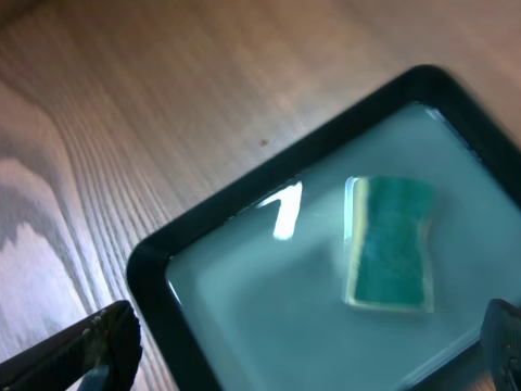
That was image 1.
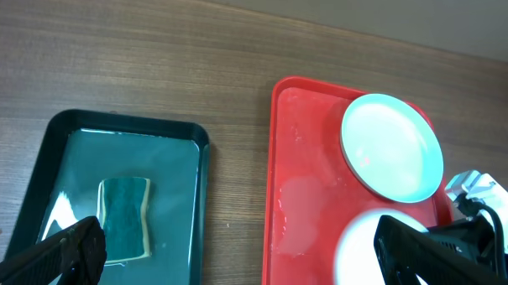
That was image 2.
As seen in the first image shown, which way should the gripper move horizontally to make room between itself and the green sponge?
Left.
